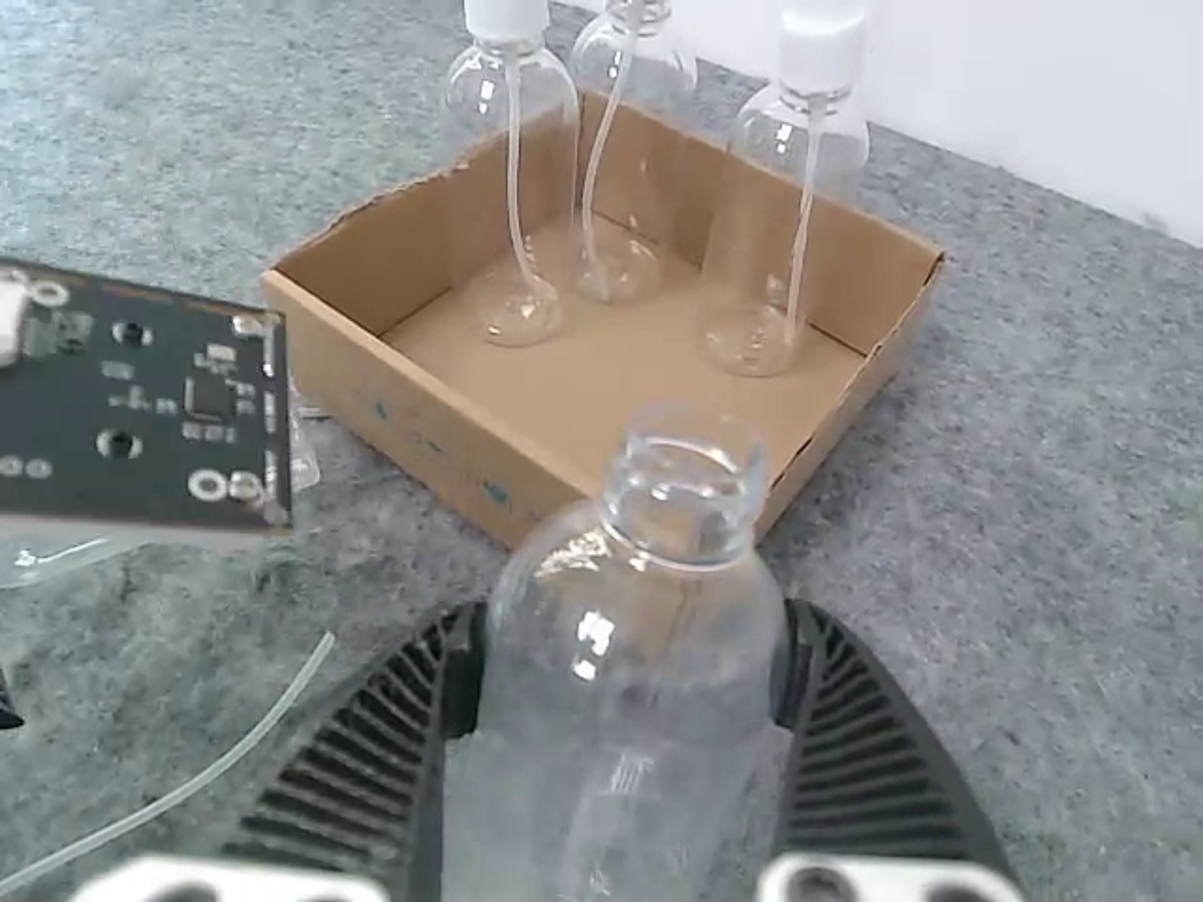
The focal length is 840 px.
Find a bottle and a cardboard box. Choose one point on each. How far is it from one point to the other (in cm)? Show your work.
Bottle: at (636, 615), depth ~ 11.9 cm
Cardboard box: at (508, 431), depth ~ 21.8 cm
Offset in the image plane ~ 4.2 cm
Depth offset = 21.8 - 11.9 = 9.9 cm
Straight-line distance = sqrt(offset in the image plane**2 + depth offset**2) = sqrt(4.2**2 + 9.9**2) = 10.8 cm
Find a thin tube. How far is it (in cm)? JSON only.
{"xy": [215, 771], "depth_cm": 21.4}
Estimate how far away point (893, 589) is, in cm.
26.3
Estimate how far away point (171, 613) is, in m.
0.238
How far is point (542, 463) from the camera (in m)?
0.212
